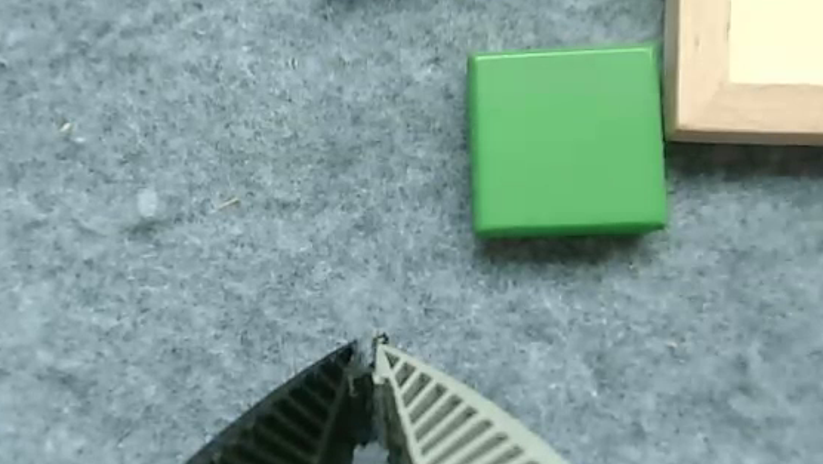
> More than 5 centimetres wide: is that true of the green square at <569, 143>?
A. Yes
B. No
B.
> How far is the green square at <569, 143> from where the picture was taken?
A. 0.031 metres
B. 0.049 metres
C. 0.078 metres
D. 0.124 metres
D.
